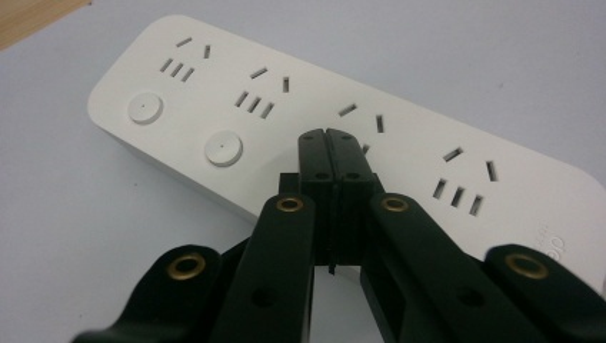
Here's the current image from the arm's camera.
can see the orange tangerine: 0
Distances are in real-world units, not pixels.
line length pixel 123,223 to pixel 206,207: 4 cm
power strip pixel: 400,135
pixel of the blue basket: not in the image
